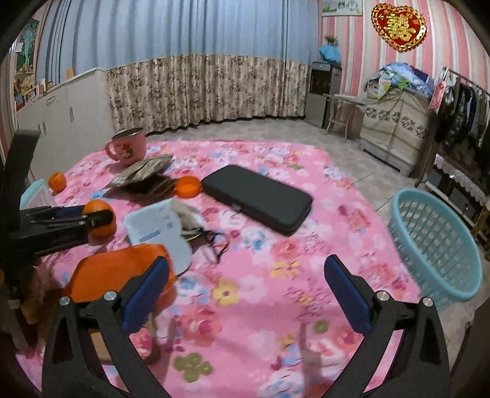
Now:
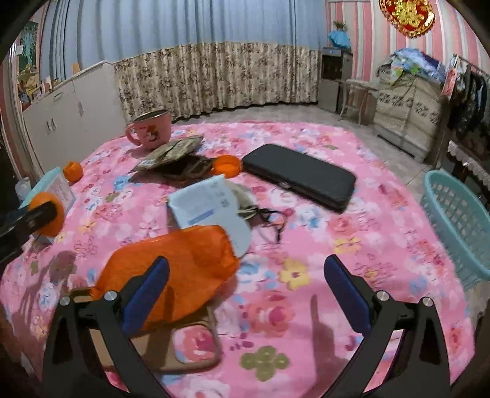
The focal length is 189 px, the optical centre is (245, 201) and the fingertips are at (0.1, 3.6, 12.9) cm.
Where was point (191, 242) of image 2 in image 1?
[139, 257]
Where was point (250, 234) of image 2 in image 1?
[192, 253]
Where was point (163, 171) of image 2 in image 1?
[131, 190]
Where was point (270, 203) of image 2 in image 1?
[219, 224]
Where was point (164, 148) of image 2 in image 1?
[135, 167]
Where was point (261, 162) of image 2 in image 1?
[217, 184]
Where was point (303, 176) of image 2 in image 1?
[256, 199]
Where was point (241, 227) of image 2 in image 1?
[183, 247]
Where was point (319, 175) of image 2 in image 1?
[271, 198]
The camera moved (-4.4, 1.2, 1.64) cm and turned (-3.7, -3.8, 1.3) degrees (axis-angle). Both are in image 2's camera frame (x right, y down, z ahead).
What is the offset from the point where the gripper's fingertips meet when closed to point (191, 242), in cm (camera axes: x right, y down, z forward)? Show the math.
Match in image 1: (139, 257)
Lens distortion: too large to triangulate
Estimated depth: about 13.5 cm
Right of the camera: about -4.0 cm
Down from the camera: about 3.1 cm
From the fingertips = (right, down, depth) - fingertips = (-4.0, 3.1, 13.5) - (0.1, 3.6, 12.9) = (-4.1, -0.5, 0.6) cm
Between the fingers? maybe
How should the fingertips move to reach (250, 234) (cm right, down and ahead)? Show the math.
Match in image 1: (192, 253)
Lens distortion: too large to triangulate
Estimated depth: about 16.1 cm
Right of the camera = (x - centre x) * depth / focal length = (250 - 245) * 16.1 / 189 = 0.4 cm
Down from the camera = (y - centre y) * depth / focal length = (234 - 201) * 16.1 / 189 = 2.8 cm
From the fingertips = (right, down, depth) - fingertips = (0.4, 2.8, 16.1) - (0.1, 3.6, 12.9) = (0.3, -0.8, 3.2) cm
Between the fingers? no
